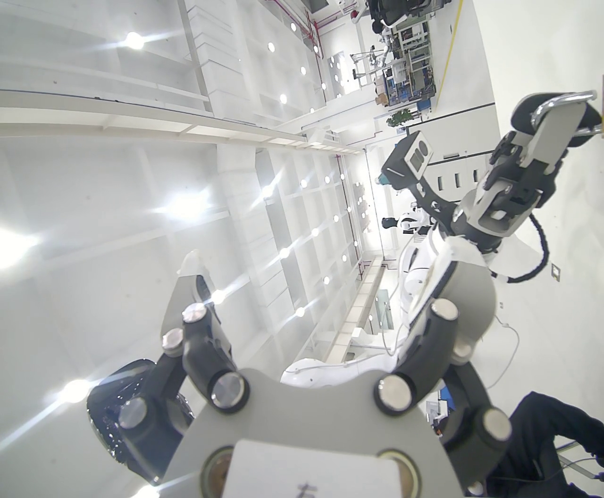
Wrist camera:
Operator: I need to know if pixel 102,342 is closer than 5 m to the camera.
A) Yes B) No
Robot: A
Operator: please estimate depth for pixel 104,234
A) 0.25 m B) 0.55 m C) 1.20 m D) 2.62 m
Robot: D
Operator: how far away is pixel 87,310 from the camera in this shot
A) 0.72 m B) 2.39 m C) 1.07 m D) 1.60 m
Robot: B
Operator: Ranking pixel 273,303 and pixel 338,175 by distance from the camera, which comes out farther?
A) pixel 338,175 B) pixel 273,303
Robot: A
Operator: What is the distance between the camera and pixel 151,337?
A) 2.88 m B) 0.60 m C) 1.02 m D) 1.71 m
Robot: A
